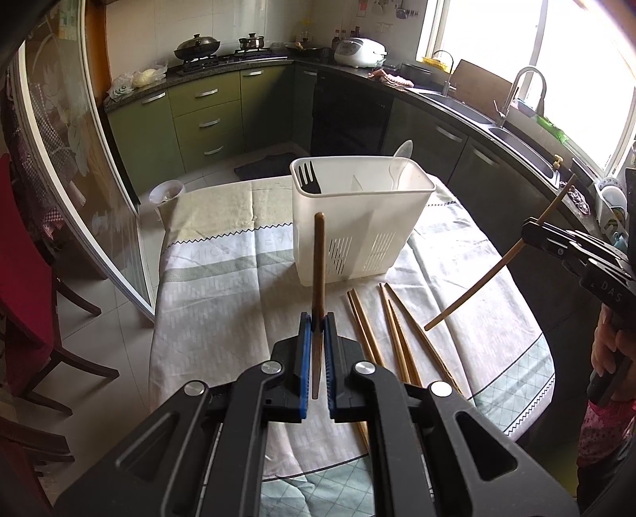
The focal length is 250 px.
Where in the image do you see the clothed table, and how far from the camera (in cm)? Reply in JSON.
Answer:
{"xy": [223, 318], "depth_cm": 28.8}

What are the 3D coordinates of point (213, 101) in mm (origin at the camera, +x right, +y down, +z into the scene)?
(-651, -1012, 1211)

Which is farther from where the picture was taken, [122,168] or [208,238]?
[122,168]

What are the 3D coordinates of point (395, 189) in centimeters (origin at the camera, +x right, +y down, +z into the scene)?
(9.4, -8.4, 27.1)

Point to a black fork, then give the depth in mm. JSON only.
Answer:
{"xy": [309, 179], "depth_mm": 250}

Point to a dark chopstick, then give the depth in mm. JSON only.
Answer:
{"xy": [319, 278], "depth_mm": 118}

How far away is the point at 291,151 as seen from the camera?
1.84 meters

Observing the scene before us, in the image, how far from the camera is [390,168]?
0.841ft

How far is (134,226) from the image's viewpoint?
1.18m

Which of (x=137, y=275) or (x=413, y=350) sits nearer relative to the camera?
(x=413, y=350)

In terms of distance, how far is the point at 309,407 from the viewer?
23.5cm

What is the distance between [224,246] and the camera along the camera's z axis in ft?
1.17

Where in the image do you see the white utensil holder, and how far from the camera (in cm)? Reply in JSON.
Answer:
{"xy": [360, 227], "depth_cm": 24.5}

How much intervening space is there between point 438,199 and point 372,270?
282 mm

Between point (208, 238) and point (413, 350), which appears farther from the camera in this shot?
point (208, 238)

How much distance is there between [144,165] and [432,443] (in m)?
1.80

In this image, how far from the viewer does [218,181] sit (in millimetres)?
1594

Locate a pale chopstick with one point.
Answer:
(493, 271)

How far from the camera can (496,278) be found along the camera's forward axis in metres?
0.36

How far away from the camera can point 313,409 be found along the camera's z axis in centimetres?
23.4

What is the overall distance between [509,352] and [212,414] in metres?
0.41

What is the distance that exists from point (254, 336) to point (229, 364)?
47 mm
